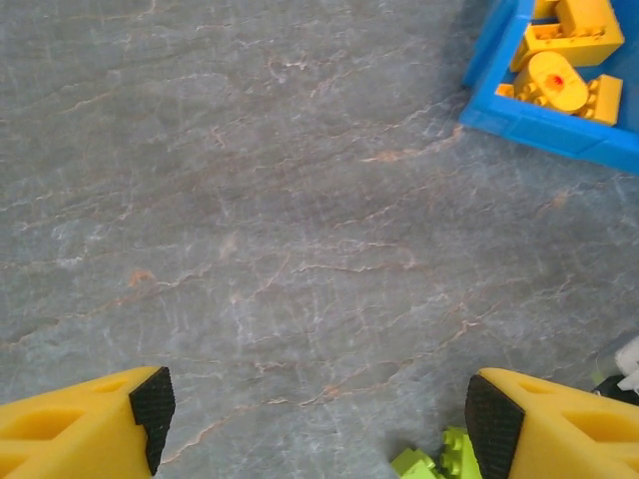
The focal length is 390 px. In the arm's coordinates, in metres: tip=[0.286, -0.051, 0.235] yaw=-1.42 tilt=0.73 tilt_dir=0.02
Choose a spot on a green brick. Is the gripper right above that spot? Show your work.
Green brick: at (444, 462)
Spot straight below the gripper: (291, 362)
Offset right in the picture ≈ 0.110 m
Offset up in the picture ≈ -0.071 m
Picture right, in the arm's axes = (cos(yaw), sin(yaw)) = (cos(-1.42), sin(-1.42)) = (0.150, -0.989)
Picture up, in the arm's axes = (-sin(yaw), cos(yaw)) = (0.989, 0.150)
Move = offset right × picture right + offset up × picture up = 0.110 × (0.150, -0.989) + (-0.071) × (0.989, 0.150) = (-0.054, -0.119) m
New position = tip + move = (0.286, -0.051) + (-0.054, -0.119) = (0.232, -0.170) m
Distance to move = √((-0.054)² + (-0.119)²) = 0.131 m
Lined up (within 0.02 m)? 0.131 ≥ 0.02, so no
